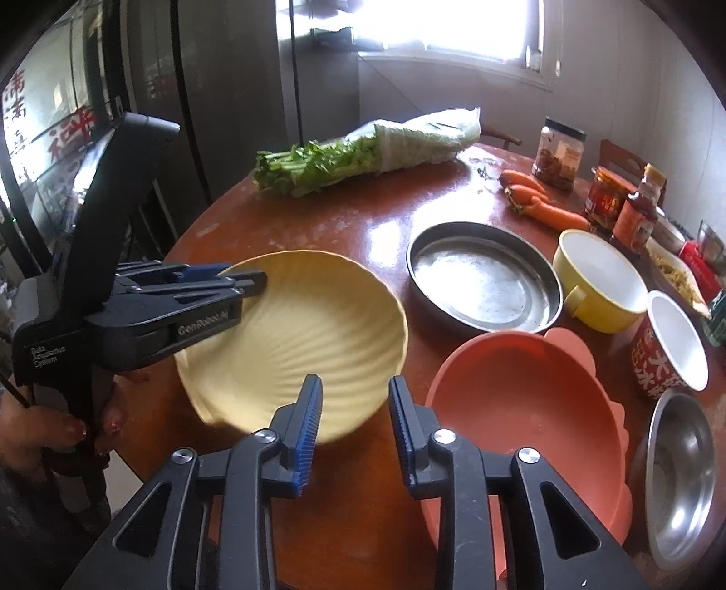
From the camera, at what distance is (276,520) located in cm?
11.3

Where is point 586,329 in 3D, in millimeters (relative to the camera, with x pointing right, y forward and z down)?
(205, 190, 17)

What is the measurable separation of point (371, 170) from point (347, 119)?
0.97 m

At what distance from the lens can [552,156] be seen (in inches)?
15.39

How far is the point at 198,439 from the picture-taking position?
0.14 meters

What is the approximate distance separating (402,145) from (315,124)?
2.345ft

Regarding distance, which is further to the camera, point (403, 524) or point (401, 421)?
point (403, 524)

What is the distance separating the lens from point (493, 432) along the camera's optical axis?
0.455 ft

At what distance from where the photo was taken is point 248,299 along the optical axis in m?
0.20

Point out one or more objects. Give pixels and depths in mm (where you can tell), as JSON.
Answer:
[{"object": "round steel pan", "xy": [483, 277], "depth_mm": 233}, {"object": "small steel bowl", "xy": [681, 472]}, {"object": "plate", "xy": [308, 336], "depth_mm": 185}, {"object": "red printed cup", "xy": [671, 344]}, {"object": "yellow handled bowl", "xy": [598, 277], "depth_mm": 212}, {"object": "salmon-pink scalloped bowl", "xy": [521, 408], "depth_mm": 145}]

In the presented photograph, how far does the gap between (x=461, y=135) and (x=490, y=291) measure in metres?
0.34

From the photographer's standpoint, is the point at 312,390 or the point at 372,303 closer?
the point at 312,390

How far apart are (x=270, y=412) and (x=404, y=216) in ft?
0.81

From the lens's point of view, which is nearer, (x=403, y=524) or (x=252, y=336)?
(x=403, y=524)

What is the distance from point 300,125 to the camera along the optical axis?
0.78m

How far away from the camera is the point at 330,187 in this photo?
13.96 inches

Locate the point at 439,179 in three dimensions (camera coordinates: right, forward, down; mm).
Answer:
(125, 385, -203)

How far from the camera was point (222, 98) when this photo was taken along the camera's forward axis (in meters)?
0.67
